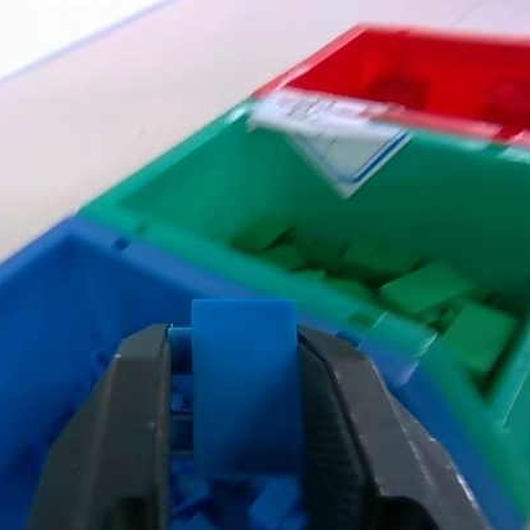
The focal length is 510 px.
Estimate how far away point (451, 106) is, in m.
0.31
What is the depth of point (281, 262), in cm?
26.0
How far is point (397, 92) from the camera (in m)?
0.33
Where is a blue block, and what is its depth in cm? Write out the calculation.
Location: (240, 387)
Opposite edges: (245, 300), (248, 476)
Size in the image = √((248 - 245)² + (476 - 300)²) = 176 px
True size ≈ 3.0 cm
Depth = focal length · true size / size in the image = 510 · 3.0 / 176 = 8.7 cm
